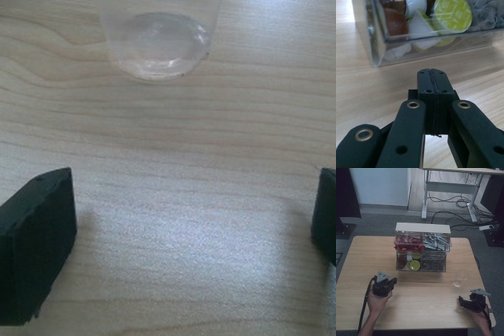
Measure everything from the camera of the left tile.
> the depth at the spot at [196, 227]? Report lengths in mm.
105 millimeters
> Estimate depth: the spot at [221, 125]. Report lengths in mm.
125 millimeters
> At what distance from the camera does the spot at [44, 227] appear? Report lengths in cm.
7.1 centimeters
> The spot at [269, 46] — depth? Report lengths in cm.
14.7 centimeters
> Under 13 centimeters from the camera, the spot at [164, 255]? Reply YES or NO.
YES
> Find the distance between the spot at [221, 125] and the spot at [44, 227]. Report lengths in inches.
3.2 inches
